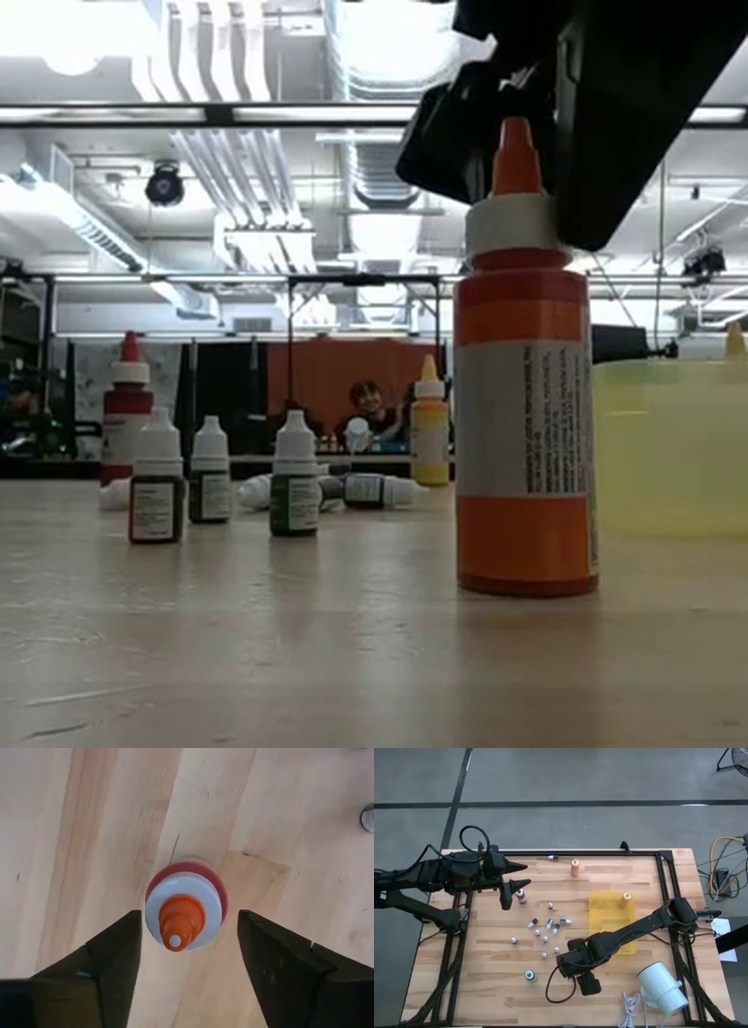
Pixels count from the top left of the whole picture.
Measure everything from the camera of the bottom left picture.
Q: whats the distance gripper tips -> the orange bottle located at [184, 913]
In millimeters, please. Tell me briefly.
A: My estimate: 29 mm.
